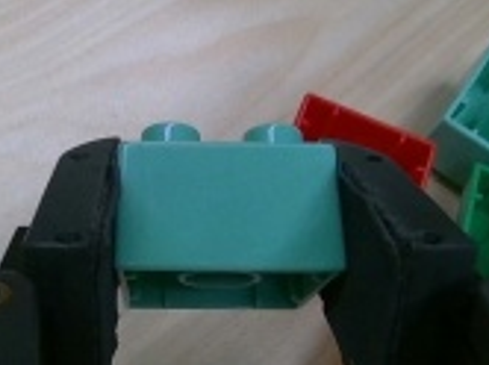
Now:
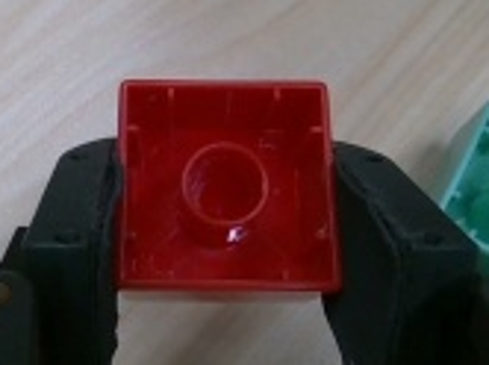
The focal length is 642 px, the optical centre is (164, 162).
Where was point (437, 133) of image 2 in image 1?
[447, 76]
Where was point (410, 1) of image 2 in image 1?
out of view
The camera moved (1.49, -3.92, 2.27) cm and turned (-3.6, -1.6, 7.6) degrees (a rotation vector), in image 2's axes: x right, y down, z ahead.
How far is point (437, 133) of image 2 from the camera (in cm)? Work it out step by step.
Same point in image 1: (447, 76)
Lens distortion: small
With the camera's turn undone = (447, 76) rotated by (3.6, 1.6, -7.6) degrees = (455, -6)
Parallax in y = -6 - 133 = -139 px
Pixels from centre = -6 - 162 = -168 px
Depth = (focal length × move down - pixels from centre × move ahead) / parallax = (642 × (-3.92) - (-168) × 2.27) / (-139) = (-2516.64 - (-381.36)) / (-139) = -2135.28 / (-139) = 15.4 cm
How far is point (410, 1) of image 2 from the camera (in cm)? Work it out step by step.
Same point in image 1: out of view, so can't triangulate
Depth by eye ≈ 16.7 cm
